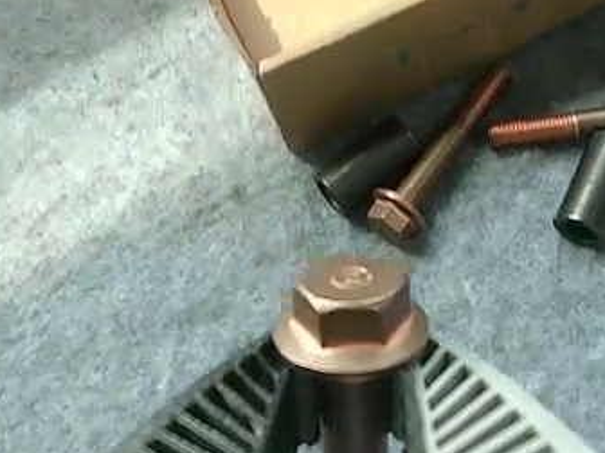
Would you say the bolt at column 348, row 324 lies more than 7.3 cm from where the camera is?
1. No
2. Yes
2
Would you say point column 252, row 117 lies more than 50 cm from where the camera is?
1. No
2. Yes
1
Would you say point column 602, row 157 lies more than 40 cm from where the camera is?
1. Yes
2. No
2
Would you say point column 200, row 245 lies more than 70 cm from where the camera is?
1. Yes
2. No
2
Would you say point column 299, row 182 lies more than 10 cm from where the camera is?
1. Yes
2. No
1
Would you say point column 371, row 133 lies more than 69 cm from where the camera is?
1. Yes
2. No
2
